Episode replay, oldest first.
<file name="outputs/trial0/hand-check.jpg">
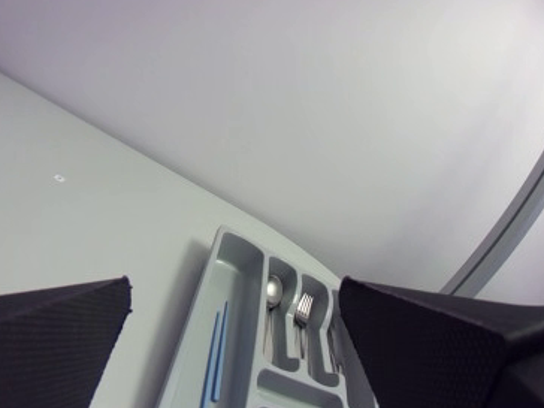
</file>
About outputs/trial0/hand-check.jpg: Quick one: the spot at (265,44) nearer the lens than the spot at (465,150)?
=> yep
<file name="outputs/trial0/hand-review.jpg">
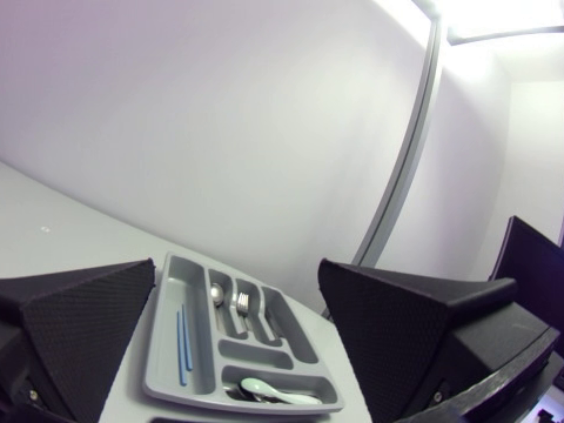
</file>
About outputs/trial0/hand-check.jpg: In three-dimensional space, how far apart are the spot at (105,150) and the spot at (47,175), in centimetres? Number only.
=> 19.8
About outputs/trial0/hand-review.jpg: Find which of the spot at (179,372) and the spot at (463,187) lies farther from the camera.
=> spot at (463,187)
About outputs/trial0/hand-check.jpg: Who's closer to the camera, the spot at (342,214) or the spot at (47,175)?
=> spot at (47,175)
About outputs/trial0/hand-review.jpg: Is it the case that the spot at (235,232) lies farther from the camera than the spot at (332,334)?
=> yep
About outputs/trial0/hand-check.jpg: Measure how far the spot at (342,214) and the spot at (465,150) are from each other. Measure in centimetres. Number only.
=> 36.8
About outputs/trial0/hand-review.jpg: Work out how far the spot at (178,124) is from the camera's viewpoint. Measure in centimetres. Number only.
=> 70.2
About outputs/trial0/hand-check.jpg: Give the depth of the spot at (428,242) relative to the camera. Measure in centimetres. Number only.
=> 86.6
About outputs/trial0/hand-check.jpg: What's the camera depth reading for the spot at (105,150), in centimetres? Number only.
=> 64.1
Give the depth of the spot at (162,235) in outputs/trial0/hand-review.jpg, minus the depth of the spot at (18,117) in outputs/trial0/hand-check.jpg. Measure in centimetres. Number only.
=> 22.9
